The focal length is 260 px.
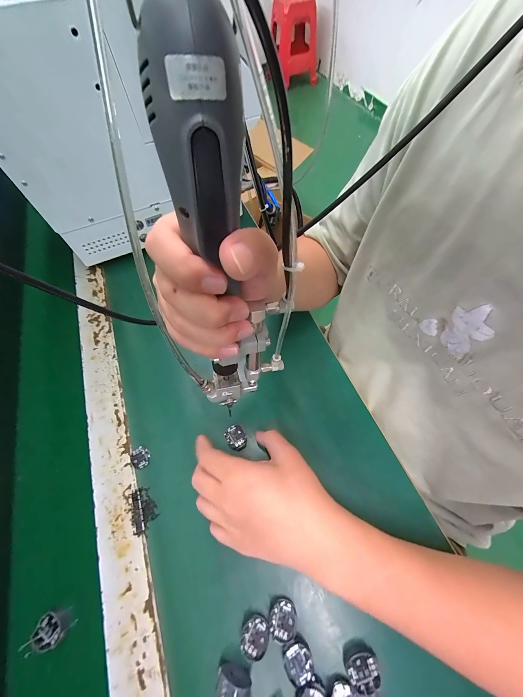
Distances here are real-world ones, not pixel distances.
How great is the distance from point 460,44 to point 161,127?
231mm

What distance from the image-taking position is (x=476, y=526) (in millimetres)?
344

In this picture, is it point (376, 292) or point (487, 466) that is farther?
point (376, 292)

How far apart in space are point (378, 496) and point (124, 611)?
0.280 metres

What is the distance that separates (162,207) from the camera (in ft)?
1.375

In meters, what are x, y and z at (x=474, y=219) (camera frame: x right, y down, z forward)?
(0.156, -0.094, 0.188)

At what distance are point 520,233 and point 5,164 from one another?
19.88 inches

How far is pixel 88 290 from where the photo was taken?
436 millimetres

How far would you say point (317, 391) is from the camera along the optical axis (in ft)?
1.208

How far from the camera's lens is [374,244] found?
10.72 inches

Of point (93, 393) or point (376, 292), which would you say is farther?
point (93, 393)

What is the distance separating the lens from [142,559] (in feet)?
0.882

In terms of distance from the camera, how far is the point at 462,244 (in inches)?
7.89

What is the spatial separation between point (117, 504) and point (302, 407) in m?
0.252

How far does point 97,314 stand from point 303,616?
1.521 ft

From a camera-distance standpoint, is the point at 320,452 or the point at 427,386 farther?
the point at 320,452

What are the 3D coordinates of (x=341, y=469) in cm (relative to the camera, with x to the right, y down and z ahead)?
(9.8, 14.8, 31.5)

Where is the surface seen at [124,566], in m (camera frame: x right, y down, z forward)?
(-0.142, 0.225, 0.264)

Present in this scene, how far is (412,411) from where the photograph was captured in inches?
11.89

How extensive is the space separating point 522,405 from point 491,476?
81 mm

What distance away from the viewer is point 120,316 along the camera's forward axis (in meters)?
0.228
